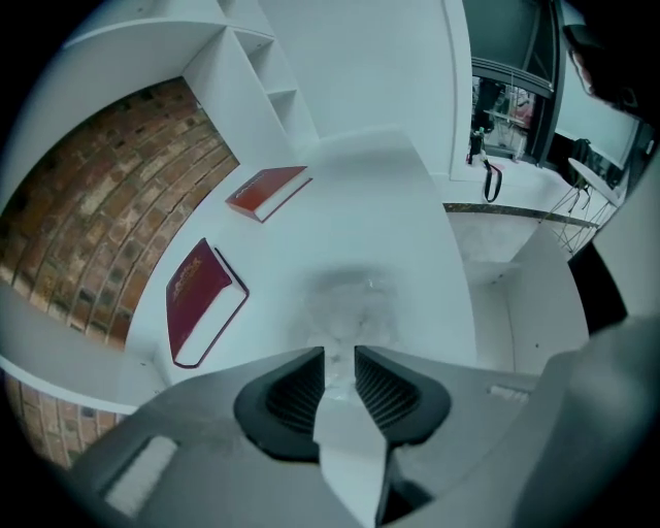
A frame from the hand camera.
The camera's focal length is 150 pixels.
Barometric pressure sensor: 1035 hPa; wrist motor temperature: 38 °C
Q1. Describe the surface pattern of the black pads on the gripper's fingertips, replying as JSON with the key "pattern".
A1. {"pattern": "parallel ridges"}

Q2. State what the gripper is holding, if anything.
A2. Nothing

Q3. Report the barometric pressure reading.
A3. The barometric pressure reading is 1035 hPa.

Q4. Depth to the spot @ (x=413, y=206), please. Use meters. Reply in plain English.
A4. Looks like 0.213 m.

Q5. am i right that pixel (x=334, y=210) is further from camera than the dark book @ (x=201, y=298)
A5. Yes.

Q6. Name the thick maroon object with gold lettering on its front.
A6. A hardcover book

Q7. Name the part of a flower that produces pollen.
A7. The anther

